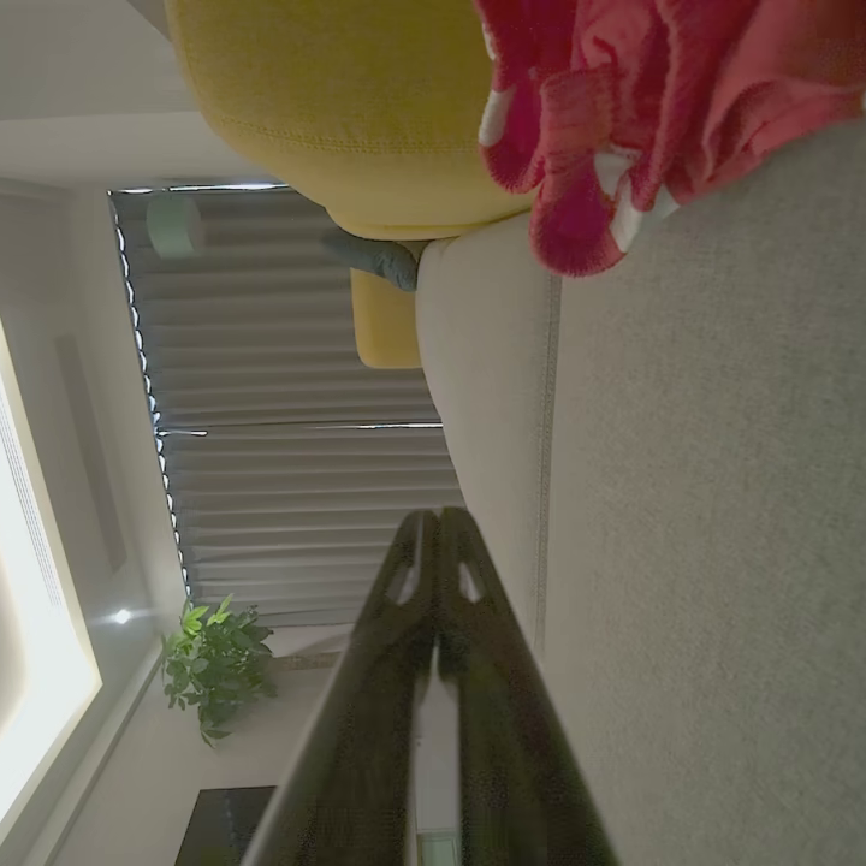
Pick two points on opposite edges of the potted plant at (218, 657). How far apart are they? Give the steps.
True size ≈ 69.3 cm
Edges: (168, 700), (257, 625)
Size in the image = √((257 - 168)² + (700 - 625)²) = 116 px
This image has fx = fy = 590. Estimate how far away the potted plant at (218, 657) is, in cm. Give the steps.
Distance from the camera = focal length · true size / size in the image = 590 · 69.3 / 116 = 352.5 cm
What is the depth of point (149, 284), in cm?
360.0
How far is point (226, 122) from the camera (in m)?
0.49
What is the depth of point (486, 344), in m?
0.81
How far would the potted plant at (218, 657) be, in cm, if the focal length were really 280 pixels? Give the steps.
Distance from the camera = focal length · true size / size in the image = 280 · 69.3 / 116 = 167.3 cm
